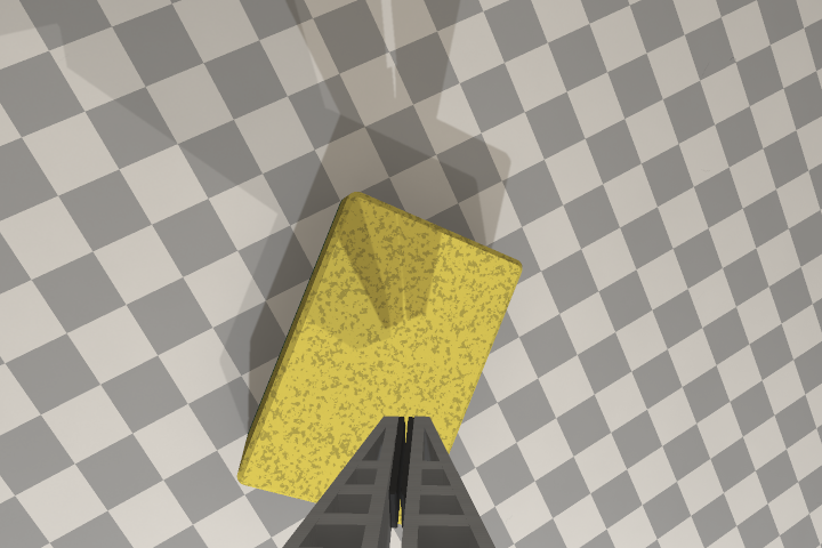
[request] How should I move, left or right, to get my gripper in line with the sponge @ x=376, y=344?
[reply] left
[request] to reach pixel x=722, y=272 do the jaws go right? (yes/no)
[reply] Yes.
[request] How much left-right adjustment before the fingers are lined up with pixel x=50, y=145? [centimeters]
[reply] 12.8 to the left
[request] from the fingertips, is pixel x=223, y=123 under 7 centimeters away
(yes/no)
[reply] No.
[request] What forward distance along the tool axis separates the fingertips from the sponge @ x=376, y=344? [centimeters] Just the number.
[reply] 2.9
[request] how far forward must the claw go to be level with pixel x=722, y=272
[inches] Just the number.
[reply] 4.5
